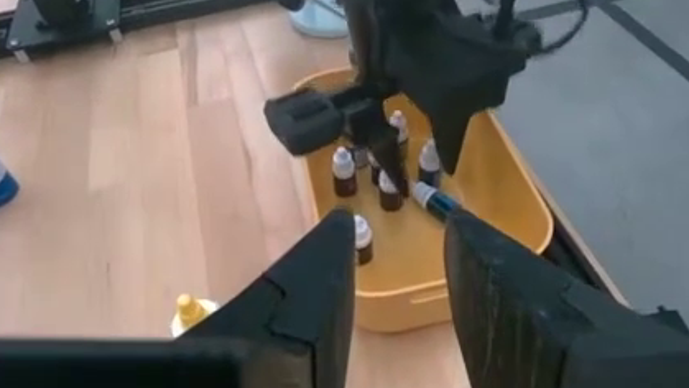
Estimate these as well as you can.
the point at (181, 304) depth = 27 cm
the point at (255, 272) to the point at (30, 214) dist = 21 cm
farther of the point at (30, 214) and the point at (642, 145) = The point at (642, 145)
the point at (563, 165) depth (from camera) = 153 cm
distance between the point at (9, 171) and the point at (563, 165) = 140 cm
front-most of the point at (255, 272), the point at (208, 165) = The point at (255, 272)
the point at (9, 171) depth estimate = 49 cm
